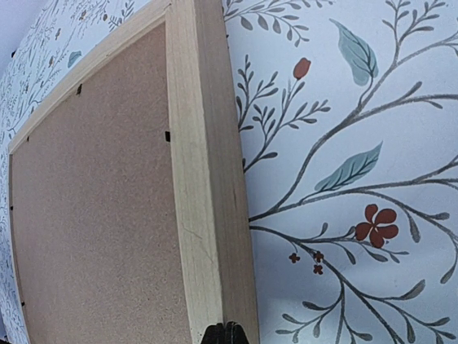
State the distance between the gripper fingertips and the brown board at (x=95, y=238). 109 millimetres.
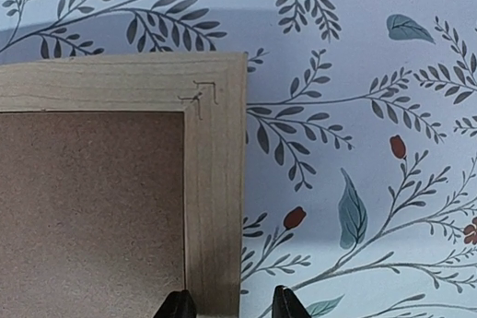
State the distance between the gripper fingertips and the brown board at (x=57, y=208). 75 millimetres.
